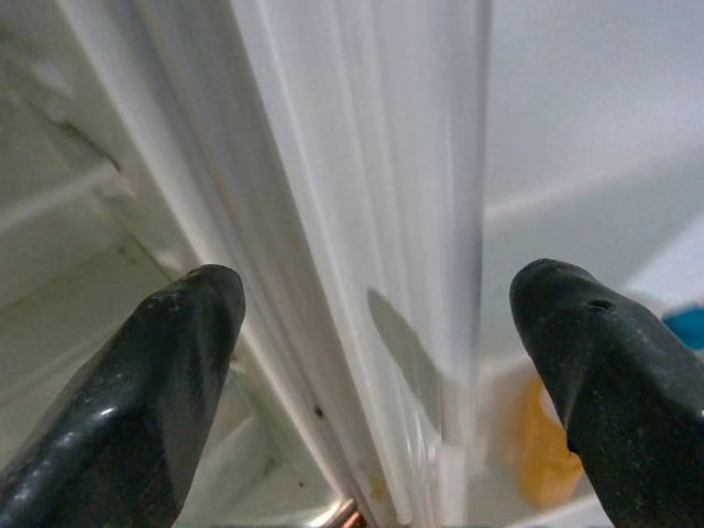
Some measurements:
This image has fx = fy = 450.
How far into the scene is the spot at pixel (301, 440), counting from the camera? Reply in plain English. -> 45.7 cm from the camera.
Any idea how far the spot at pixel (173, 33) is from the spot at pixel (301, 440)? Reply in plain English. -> Estimated: 41.3 cm.
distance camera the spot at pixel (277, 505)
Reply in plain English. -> Somewhere near 49.0 cm.
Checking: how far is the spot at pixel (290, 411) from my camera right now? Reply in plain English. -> It's 38.3 cm away.
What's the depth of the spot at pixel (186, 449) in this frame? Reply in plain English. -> Looks like 7.1 cm.
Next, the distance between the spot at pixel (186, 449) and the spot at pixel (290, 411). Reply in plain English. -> Looks like 32.8 cm.
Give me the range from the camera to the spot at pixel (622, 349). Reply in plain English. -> About 6.4 cm.
